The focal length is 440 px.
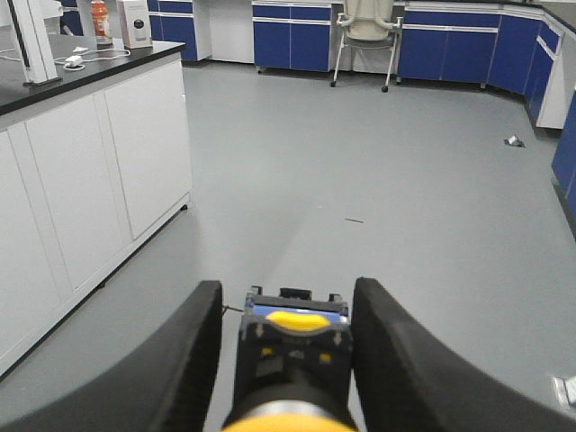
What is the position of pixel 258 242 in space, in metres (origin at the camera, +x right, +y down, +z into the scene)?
(-0.124, 0.175, 1.946)

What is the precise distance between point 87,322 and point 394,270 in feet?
3.752

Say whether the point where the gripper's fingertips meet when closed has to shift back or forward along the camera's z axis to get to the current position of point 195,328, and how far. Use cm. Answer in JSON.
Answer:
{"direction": "back", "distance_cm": 3.0}

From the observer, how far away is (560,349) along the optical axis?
144.7 cm

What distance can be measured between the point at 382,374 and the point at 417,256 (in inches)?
73.29

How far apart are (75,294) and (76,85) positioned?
0.703m

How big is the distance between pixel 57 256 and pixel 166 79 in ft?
2.708

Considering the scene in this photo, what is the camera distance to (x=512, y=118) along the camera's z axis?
3.403 meters

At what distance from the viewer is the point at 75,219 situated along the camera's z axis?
4.871ft

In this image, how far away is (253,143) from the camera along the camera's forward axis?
295.8cm

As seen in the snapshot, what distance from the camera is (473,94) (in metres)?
4.002

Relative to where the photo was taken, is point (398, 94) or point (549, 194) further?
point (398, 94)

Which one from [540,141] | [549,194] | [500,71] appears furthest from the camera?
[500,71]

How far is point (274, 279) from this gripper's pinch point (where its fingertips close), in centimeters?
163.0

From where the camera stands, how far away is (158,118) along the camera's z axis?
1844mm

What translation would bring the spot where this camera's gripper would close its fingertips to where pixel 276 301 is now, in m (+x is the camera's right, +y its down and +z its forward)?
(-0.003, -0.003, 0.001)

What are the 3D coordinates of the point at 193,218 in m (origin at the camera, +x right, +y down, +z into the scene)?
(-0.443, 0.075, 2.123)

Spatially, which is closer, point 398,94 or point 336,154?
point 336,154

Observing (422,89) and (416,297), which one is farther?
(422,89)

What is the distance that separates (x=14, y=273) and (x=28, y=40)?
0.658 m

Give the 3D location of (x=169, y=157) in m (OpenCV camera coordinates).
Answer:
(-0.517, -0.200, 1.970)

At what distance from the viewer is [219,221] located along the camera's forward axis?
209.2 centimetres

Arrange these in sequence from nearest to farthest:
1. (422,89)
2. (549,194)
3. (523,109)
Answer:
(549,194)
(523,109)
(422,89)

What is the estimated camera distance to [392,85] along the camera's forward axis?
14.063ft

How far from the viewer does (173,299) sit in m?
1.629

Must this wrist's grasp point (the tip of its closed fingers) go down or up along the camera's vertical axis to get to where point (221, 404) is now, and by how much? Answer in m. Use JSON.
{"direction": "down", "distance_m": 0.531}

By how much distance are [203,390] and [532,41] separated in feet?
13.573
